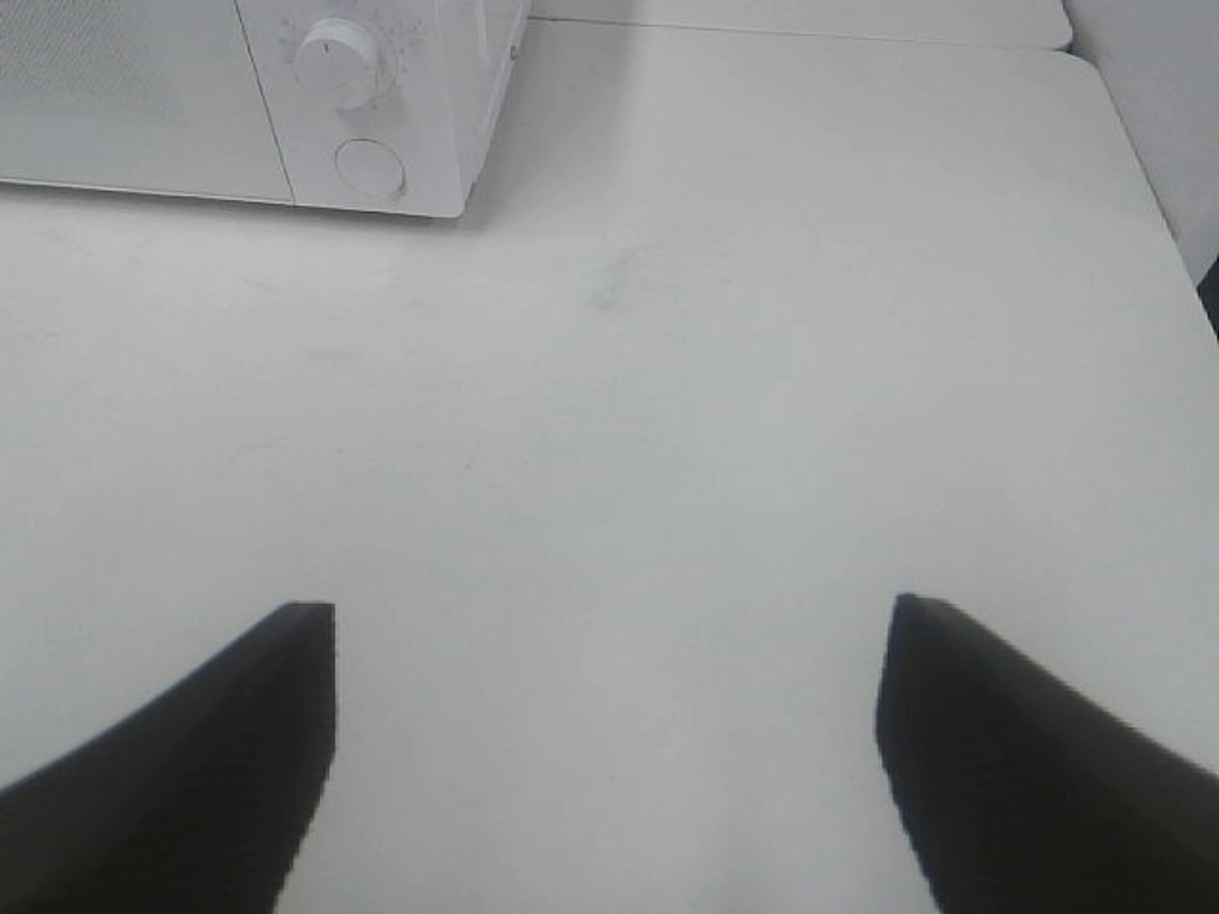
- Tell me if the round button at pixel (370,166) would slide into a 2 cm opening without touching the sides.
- no
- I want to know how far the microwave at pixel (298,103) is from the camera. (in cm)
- The camera is 46.8 cm from the microwave at pixel (298,103).
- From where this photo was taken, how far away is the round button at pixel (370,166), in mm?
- About 493 mm.
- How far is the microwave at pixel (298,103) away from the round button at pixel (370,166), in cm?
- Just about 4.5 cm.
